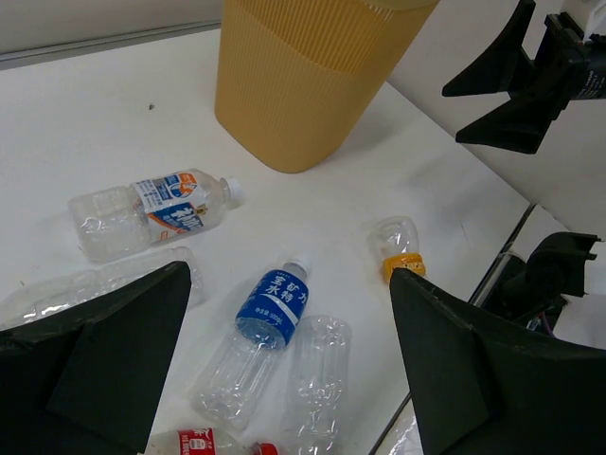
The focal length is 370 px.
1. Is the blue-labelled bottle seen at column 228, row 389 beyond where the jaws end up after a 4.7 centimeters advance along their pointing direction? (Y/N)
N
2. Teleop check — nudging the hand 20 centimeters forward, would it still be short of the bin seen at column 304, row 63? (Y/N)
Y
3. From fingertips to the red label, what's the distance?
roughly 24.9 centimeters
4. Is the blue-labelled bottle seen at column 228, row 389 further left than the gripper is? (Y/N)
Y
